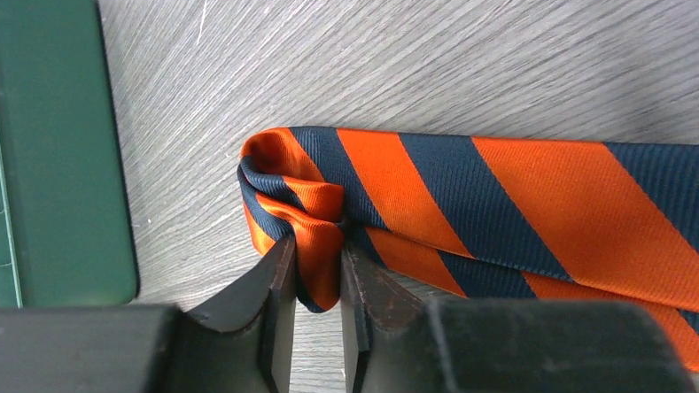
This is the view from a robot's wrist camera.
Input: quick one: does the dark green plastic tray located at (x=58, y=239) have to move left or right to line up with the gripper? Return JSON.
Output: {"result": "right"}
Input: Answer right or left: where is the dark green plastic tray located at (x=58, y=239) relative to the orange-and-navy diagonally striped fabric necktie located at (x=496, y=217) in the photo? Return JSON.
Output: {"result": "left"}
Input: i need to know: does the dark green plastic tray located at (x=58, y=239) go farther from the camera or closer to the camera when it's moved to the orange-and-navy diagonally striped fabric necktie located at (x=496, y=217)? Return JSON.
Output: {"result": "closer"}
